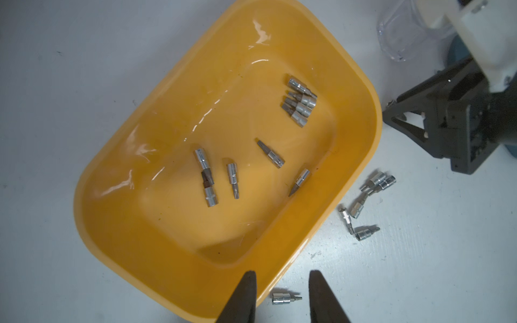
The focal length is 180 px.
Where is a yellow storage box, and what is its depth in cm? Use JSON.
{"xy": [173, 224], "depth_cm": 19.8}
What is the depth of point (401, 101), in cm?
19.9
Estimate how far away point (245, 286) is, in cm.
7.7
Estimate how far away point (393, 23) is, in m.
0.224
